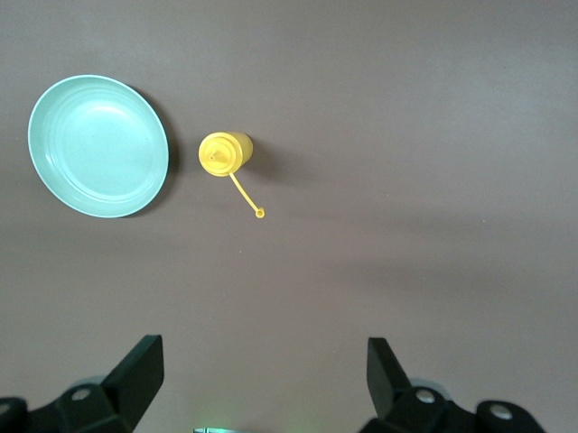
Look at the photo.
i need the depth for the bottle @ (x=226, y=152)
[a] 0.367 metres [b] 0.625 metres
[a] 0.367 metres

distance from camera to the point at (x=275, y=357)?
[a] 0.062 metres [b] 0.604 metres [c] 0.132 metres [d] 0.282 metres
[b] 0.604 metres

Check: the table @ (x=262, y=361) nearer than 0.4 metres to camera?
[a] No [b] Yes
[a] No

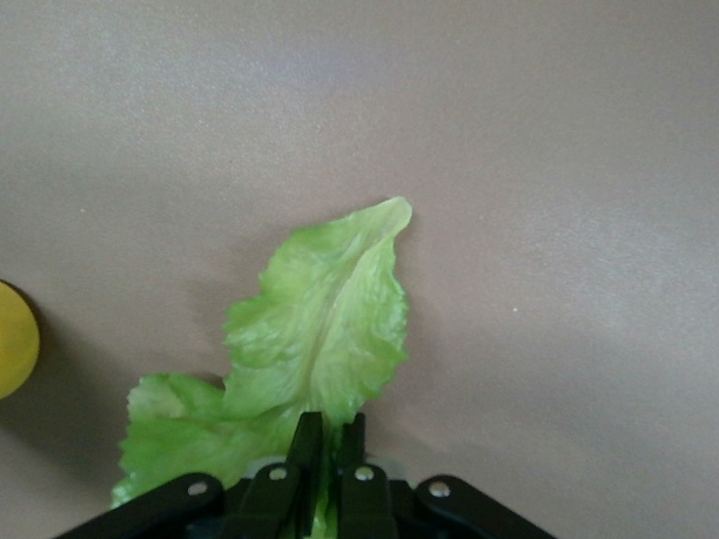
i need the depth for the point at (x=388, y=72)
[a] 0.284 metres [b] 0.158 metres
[b] 0.158 metres

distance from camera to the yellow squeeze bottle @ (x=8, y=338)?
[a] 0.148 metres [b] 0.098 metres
[a] 0.148 metres

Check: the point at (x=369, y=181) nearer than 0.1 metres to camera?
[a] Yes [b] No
[b] No

